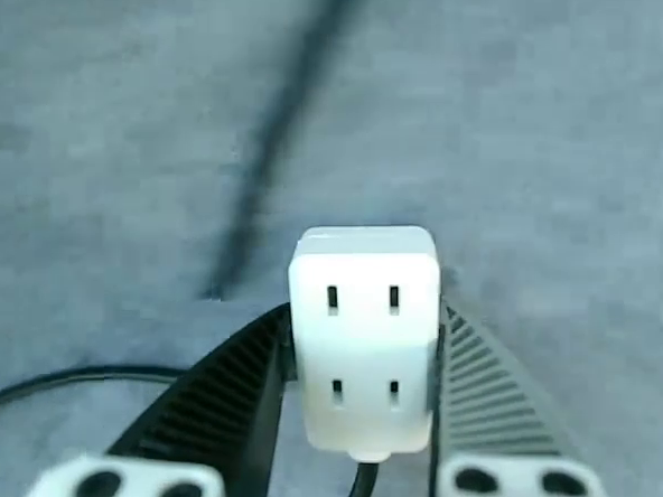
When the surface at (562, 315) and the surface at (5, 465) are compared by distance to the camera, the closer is the surface at (562, 315).
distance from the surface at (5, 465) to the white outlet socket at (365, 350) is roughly 0.134 metres
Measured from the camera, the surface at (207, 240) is 0.126 metres away.
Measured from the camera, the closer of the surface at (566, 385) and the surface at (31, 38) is the surface at (31, 38).
